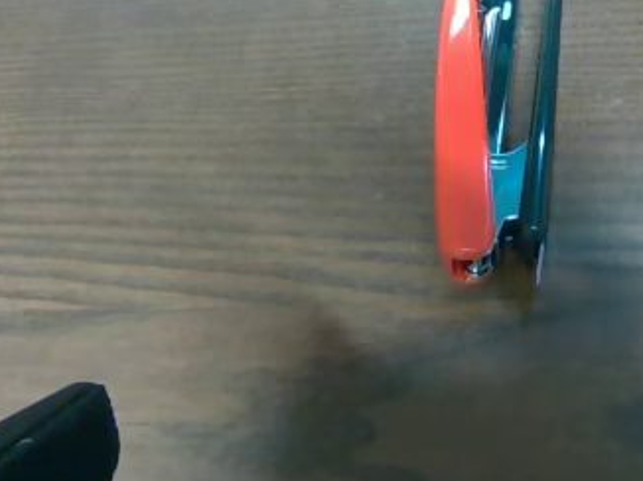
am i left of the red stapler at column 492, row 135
yes
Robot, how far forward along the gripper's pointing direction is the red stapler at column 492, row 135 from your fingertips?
The red stapler at column 492, row 135: 4.2 inches.
